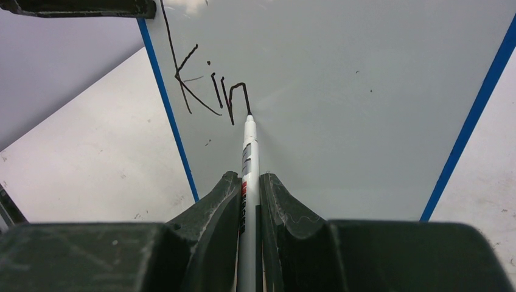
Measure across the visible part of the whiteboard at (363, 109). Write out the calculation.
Actual size ≈ 21.2 cm
Edge pixels: (167, 109), (481, 109)
Apparent size = 481 - 167 = 314 px
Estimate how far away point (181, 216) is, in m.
0.083
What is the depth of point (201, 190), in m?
0.268
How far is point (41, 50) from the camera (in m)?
0.522
